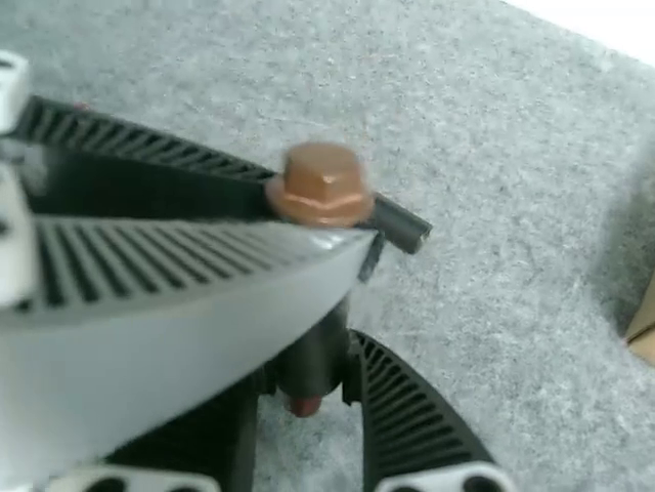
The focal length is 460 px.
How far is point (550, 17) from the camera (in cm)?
38.5
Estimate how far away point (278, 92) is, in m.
0.293
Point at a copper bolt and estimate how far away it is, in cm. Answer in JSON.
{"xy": [321, 190], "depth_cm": 7.9}
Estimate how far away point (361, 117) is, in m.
0.290
